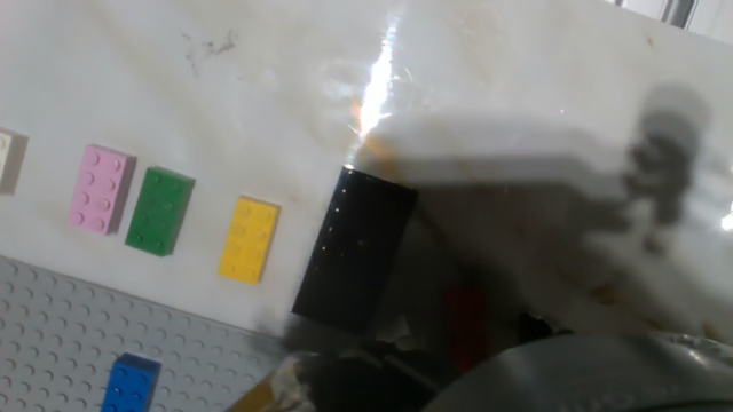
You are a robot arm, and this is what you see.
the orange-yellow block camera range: 20 centimeters
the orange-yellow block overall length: 3 centimeters
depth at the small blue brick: 21 centimeters
